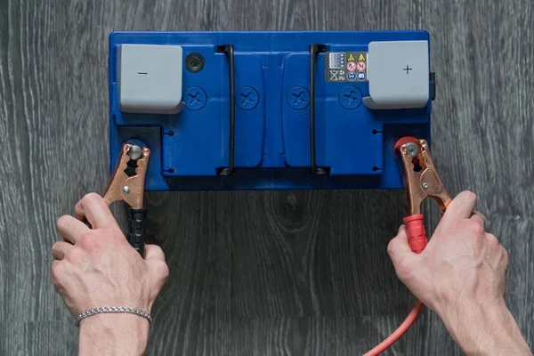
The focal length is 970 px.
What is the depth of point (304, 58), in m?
1.069
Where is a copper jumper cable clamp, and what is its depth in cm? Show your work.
Location: (131, 190)
Endpoints: (127, 143), (141, 255)
Span in the image = sqrt((141 - 127)^2 + (255 - 143)^2) = 113 px
Actual span ≈ 12.3 cm
Distance from the camera = focal length * actual span / span in the image = 970 * 12.3 / 113 = 105.6 cm
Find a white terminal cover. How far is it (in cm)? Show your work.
Location: (149, 78)
Endpoints: (146, 44), (153, 113)
Span in the image = sqrt((153 - 146)^2 + (113 - 44)^2) = 69 px
Actual span ≈ 7.4 cm
Distance from the camera = focal length * actual span / span in the image = 970 * 7.4 / 69 = 104.0 cm
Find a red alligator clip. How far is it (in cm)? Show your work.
Location: (419, 187)
Endpoints: (416, 138), (422, 251)
Span in the image = sqrt((422 - 416)^2 + (251 - 138)^2) = 113 px
Actual span ≈ 12.4 cm
Distance from the camera = focal length * actual span / span in the image = 970 * 12.4 / 113 = 106.4 cm
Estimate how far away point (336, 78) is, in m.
1.071
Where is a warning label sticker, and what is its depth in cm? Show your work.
Location: (345, 67)
Endpoints: (325, 67), (367, 66)
Span in the image = sqrt((367 - 325)^2 + (67 - 66)^2) = 42 px
Actual span ≈ 4.6 cm
Distance from the camera = focal length * actual span / span in the image = 970 * 4.6 / 42 = 106.2 cm
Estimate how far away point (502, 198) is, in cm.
123.6
